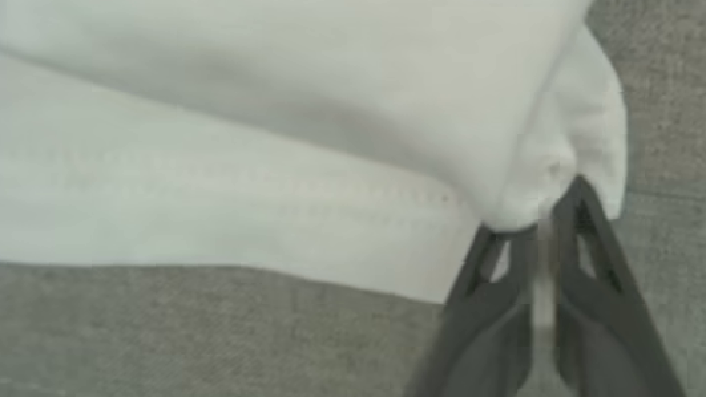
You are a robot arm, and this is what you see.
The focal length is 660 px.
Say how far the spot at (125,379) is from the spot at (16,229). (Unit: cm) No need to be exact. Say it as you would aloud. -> three centimetres
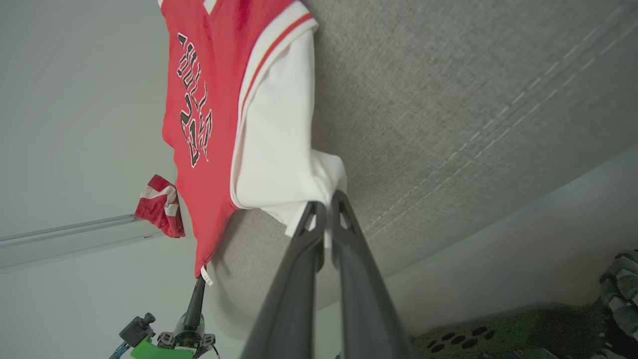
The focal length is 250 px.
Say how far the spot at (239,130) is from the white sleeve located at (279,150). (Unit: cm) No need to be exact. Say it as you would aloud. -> four centimetres
